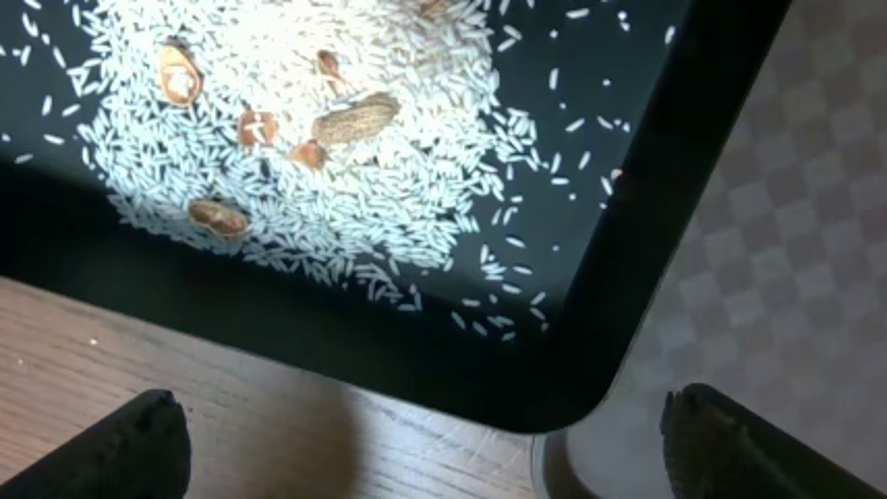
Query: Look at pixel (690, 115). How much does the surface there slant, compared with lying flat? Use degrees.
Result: 74
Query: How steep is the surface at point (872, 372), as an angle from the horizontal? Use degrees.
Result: 1
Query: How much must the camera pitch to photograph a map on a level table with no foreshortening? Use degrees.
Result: 22
